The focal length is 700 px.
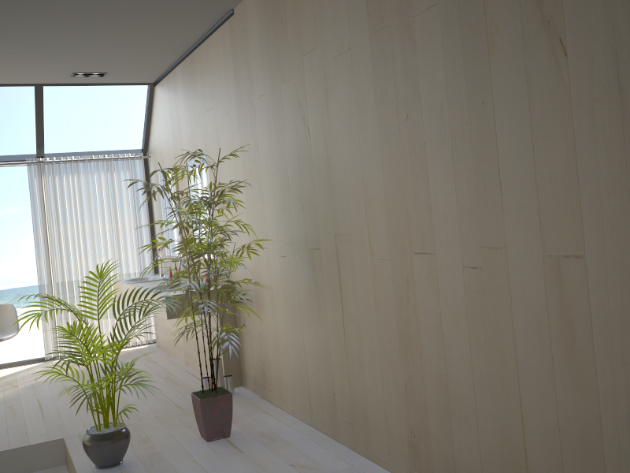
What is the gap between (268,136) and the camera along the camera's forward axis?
14.6 ft

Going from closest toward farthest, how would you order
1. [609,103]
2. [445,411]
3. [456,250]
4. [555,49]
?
1. [609,103]
2. [555,49]
3. [456,250]
4. [445,411]

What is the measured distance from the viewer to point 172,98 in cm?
650

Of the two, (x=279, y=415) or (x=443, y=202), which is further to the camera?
(x=279, y=415)

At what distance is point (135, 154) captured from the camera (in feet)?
24.9

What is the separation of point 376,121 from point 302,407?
2.01m

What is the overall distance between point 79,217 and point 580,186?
20.1 ft

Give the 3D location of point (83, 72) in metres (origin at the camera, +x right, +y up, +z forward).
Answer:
(-2.11, 1.50, 6.29)

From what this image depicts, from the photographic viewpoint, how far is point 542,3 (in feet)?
7.34

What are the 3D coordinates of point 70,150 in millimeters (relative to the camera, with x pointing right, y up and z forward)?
(-5977, 2109, 16931)

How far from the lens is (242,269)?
5177 mm

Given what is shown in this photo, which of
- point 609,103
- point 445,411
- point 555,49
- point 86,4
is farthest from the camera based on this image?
point 86,4

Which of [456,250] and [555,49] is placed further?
[456,250]

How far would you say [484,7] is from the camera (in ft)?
8.16

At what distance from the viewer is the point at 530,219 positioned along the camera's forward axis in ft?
7.86

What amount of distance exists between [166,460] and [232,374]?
1520 millimetres

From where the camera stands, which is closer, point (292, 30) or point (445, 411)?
point (445, 411)

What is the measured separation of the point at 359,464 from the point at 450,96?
1940 mm

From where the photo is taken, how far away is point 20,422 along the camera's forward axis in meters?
5.00

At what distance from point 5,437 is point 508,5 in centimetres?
414

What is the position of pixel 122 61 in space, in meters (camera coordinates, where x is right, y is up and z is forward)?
(-1.69, 1.53, 6.04)

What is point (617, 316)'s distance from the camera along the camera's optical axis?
211 cm

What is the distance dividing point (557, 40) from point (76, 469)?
331 cm
